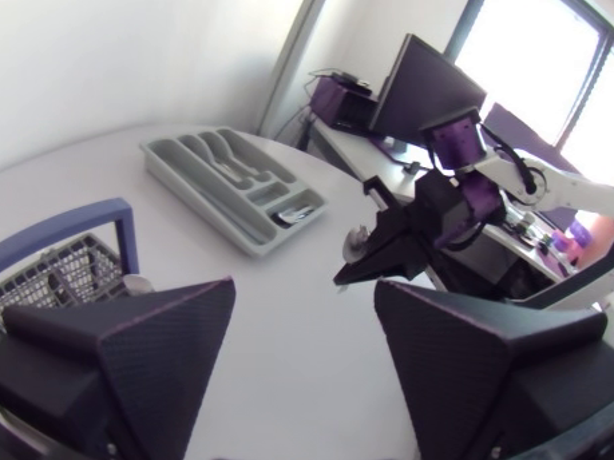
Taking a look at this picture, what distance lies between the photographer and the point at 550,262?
125.7cm

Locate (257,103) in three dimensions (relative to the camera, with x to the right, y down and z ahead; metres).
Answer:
(-0.225, -0.570, 1.276)

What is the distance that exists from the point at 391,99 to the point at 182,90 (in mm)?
808

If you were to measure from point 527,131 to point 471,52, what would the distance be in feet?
2.74

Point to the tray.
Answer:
(236, 186)

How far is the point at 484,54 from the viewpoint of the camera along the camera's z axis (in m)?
1.71

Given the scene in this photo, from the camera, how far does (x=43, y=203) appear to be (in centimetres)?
38.4

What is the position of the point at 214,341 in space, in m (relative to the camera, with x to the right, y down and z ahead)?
(-0.030, 0.037, 0.091)

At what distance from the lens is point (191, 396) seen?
0.07 metres

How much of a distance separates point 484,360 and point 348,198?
80.9 centimetres

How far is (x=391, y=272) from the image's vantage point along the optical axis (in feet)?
0.94

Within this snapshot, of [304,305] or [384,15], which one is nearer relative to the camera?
[304,305]

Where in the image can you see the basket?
(16,293)

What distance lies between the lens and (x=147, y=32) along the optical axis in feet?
1.83

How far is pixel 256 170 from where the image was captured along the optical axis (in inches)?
29.73

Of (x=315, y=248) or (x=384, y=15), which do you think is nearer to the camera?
(x=315, y=248)

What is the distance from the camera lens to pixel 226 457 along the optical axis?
254mm

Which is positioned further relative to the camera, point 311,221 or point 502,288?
point 502,288

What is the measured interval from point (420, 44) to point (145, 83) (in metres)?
1.03
